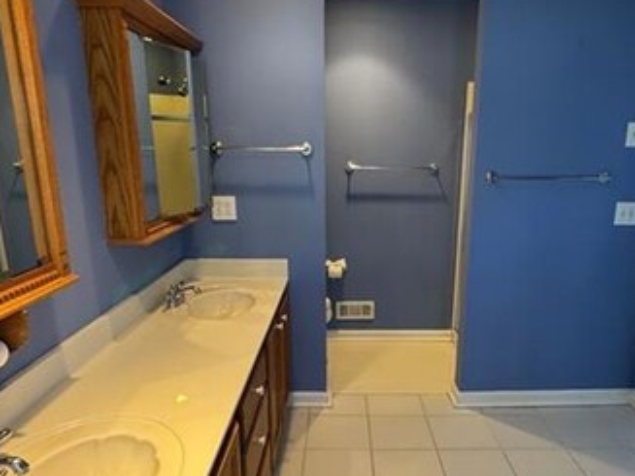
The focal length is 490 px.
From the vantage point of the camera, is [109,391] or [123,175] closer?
[109,391]

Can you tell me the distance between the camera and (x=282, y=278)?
2617mm

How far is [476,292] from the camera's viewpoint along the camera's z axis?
267 cm

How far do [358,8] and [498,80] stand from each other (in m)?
1.35

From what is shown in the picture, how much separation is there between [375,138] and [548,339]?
1.80 meters

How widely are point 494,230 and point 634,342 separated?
1107 mm

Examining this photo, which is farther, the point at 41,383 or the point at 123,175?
the point at 123,175

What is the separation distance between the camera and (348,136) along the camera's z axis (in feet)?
11.8

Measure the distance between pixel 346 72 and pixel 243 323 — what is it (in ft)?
7.28

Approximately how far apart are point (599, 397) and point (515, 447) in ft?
2.53

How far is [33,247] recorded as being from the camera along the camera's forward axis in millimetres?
1304

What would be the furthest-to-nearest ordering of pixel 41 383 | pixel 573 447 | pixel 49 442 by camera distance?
pixel 573 447
pixel 41 383
pixel 49 442

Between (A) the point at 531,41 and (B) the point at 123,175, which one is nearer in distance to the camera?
(B) the point at 123,175

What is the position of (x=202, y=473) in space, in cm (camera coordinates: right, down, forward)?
(-23, 50, 101)

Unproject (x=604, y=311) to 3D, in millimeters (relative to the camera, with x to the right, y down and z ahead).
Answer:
(1654, 431, 2653)

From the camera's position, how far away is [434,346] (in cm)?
369

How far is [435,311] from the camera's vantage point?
3.80 meters

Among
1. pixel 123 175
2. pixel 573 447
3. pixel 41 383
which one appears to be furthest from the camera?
pixel 573 447

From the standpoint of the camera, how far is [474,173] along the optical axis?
2586 millimetres

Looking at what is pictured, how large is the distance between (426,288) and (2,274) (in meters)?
3.05

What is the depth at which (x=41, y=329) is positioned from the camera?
4.61ft

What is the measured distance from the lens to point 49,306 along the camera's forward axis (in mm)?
1448

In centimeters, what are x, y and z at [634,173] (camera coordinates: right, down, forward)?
(170, -33, 252)
